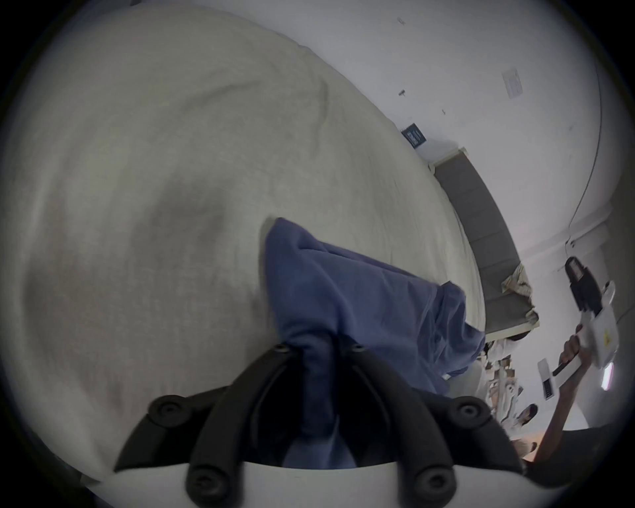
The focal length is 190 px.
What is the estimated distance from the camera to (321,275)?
0.363 feet

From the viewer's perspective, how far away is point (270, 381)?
6.3 centimetres

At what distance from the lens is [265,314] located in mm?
95

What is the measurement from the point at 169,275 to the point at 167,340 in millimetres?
30

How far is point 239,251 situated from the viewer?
9.7 centimetres

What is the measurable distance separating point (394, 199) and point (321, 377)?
283 millimetres

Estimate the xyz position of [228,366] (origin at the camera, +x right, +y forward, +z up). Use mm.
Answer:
(-43, 73, -53)

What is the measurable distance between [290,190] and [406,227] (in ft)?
0.726

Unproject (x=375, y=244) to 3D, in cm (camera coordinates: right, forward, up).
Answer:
(6.2, 19.7, 1.1)

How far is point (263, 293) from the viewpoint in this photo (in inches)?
3.88

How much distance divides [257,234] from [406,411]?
111 mm

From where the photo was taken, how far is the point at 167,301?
65 mm

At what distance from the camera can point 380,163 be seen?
1.029ft

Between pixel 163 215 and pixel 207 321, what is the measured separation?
58 millimetres

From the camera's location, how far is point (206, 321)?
0.075 metres

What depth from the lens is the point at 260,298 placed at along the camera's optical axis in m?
0.096

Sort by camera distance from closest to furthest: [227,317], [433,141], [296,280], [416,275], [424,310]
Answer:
1. [227,317]
2. [296,280]
3. [424,310]
4. [416,275]
5. [433,141]

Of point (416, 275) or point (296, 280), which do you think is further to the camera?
point (416, 275)

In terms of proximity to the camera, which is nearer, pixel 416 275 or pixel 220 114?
pixel 220 114

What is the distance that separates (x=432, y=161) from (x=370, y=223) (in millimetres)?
1388

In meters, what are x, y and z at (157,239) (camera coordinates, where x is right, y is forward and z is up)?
(-0.077, 0.068, 0.007)

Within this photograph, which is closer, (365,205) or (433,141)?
(365,205)

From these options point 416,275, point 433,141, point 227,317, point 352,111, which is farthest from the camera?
point 433,141
